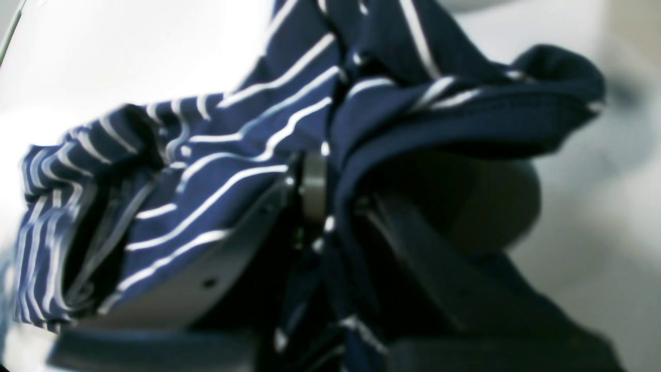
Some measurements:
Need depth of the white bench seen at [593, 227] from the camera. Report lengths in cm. about 14.0 centimetres
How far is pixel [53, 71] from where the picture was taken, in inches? about 15.2 inches
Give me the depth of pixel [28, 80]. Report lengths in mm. about 415 millimetres
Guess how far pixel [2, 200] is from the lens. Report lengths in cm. about 36.1 centimetres
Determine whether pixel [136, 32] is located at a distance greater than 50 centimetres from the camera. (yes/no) no
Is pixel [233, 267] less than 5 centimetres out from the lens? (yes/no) no
